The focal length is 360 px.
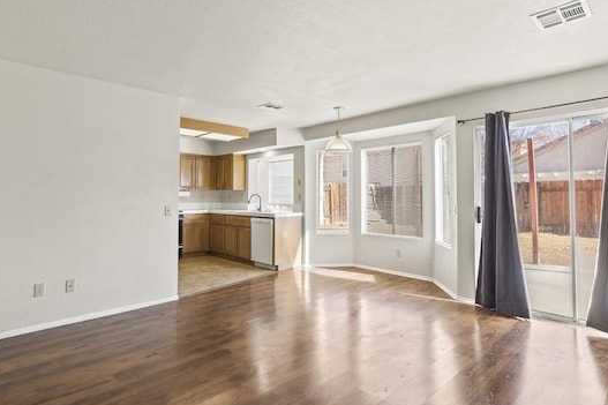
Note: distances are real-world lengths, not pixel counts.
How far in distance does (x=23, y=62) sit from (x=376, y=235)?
4810mm

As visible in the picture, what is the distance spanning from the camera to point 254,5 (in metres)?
2.27

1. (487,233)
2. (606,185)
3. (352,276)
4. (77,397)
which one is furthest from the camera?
(352,276)

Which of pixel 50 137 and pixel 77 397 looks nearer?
pixel 77 397

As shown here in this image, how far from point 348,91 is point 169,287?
3094 mm

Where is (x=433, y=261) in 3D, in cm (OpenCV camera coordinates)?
(189, 86, 510)

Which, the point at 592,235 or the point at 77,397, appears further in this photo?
the point at 592,235

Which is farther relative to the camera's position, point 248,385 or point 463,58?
point 463,58

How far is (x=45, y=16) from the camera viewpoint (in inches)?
98.4

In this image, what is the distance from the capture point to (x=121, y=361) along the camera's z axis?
8.92ft

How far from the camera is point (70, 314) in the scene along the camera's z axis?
3593 mm

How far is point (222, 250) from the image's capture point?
23.9 ft

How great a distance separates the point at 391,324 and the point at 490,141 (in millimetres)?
2176

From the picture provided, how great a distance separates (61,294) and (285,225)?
3.28 metres

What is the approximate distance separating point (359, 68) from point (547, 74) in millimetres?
1848

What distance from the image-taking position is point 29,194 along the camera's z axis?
11.1ft

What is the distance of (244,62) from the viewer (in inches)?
128

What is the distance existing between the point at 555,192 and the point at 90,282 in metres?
4.79

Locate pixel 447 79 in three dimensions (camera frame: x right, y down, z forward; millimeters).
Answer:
(1463, -1255, 3574)

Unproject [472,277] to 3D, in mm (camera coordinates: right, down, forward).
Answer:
(1964, 873, 4033)

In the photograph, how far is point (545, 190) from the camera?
3560 millimetres

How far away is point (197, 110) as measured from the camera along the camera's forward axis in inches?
197

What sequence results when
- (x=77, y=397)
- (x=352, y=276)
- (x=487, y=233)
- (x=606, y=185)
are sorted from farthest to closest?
(x=352, y=276), (x=487, y=233), (x=606, y=185), (x=77, y=397)
